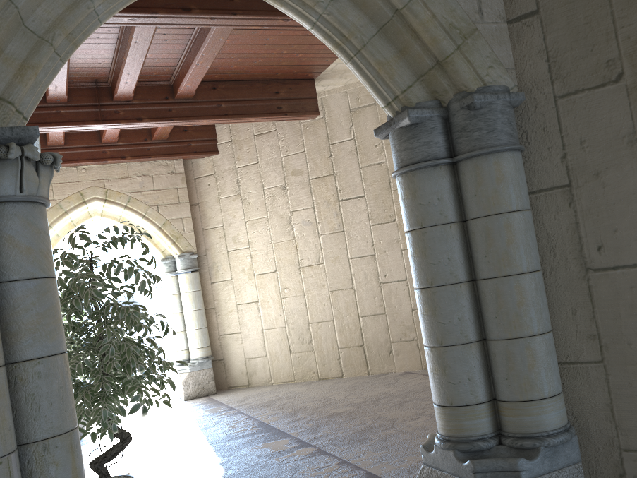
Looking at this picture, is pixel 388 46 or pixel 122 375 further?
pixel 122 375

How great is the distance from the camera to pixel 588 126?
2.36m

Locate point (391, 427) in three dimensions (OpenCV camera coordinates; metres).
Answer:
(0.54, 1.39, 4.58)

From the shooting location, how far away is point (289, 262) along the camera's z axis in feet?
24.7

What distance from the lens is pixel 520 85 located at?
2509 millimetres

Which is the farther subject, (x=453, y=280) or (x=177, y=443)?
(x=177, y=443)

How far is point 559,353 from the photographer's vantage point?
8.05ft

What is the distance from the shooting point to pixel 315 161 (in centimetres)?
741

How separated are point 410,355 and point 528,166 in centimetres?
476

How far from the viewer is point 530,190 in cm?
250

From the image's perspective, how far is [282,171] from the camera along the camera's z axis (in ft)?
24.8

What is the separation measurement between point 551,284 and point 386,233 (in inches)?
183

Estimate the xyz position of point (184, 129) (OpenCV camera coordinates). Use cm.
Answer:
(-165, -134, 774)

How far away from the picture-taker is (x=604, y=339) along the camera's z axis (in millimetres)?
2348

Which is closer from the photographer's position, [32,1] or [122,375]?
[32,1]

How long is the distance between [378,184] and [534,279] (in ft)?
16.0

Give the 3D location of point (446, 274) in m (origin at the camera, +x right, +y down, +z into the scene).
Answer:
(0.49, 0.14, 2.39)

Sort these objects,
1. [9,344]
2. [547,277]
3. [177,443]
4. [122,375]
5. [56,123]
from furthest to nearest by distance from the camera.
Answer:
[56,123] > [177,443] > [122,375] > [547,277] > [9,344]

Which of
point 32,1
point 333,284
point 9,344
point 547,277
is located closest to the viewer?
point 9,344

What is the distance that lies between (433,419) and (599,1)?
319 cm

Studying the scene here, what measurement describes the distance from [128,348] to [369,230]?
4525mm

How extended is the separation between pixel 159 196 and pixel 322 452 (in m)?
4.43

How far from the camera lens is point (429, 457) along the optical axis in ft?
8.27
